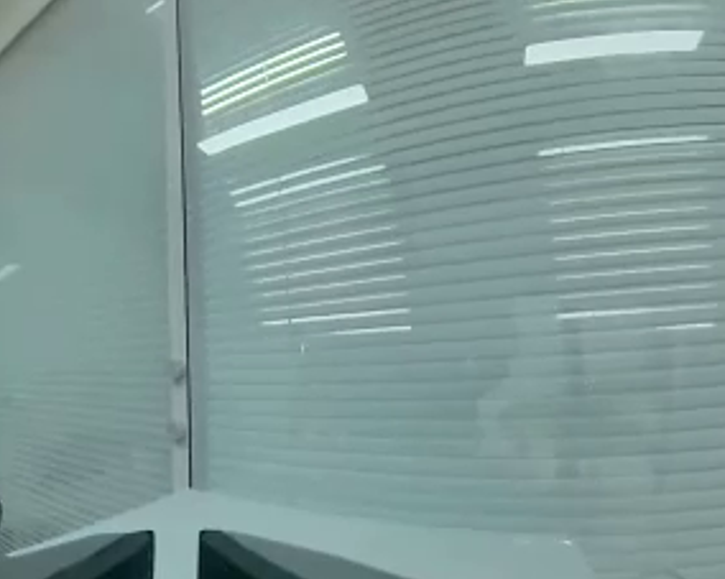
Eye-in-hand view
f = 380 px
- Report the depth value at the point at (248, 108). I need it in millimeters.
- About 636 millimeters
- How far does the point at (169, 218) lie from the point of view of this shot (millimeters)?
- About 595 millimeters
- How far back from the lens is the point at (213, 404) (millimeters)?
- About 535 millimeters
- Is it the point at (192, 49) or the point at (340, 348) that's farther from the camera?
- The point at (192, 49)
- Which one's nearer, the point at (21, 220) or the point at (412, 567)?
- The point at (412, 567)
